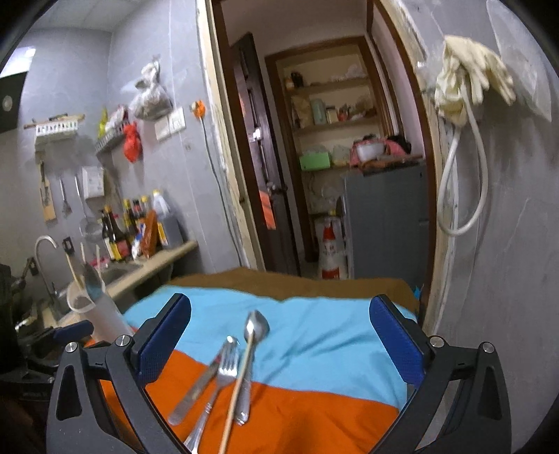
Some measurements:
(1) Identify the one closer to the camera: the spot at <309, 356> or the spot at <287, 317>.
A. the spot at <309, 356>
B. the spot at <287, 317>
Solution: A. the spot at <309, 356>
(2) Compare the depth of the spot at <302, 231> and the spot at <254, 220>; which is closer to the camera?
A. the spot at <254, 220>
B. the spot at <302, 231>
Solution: A. the spot at <254, 220>
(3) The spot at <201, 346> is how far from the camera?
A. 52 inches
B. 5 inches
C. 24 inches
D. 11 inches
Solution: D. 11 inches
